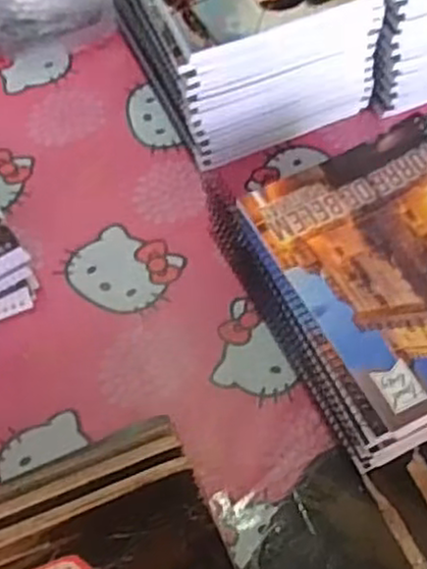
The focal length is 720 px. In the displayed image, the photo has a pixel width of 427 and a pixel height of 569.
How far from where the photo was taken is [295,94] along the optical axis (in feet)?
2.007

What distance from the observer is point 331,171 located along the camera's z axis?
1.692 ft

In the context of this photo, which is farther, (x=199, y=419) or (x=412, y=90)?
(x=412, y=90)

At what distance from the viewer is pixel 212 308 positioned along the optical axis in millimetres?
556

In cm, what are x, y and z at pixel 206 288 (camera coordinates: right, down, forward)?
(-0.4, 0.6, 56.7)

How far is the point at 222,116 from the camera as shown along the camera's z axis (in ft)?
1.950

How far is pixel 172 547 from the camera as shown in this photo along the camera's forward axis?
0.445m

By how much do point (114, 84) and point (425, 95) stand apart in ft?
0.914

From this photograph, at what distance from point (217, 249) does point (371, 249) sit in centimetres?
14.8

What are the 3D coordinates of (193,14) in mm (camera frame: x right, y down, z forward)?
(-10, -185, 557)

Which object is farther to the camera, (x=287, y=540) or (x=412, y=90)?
(x=412, y=90)

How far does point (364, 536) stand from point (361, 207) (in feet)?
0.723

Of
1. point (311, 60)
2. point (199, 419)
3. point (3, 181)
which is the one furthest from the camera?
point (3, 181)

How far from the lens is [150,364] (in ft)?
1.756

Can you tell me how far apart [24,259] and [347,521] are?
0.996 ft

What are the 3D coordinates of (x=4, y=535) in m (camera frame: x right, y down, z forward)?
(-0.102, 0.124, 0.353)

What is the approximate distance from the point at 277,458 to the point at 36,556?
17.4 centimetres

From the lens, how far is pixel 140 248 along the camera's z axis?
1.965 ft

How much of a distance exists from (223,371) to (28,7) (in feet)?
1.271

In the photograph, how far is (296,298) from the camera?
1.538ft

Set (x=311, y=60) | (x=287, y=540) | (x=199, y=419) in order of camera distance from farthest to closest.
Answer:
1. (x=311, y=60)
2. (x=199, y=419)
3. (x=287, y=540)

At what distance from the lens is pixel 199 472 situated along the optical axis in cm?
48.2
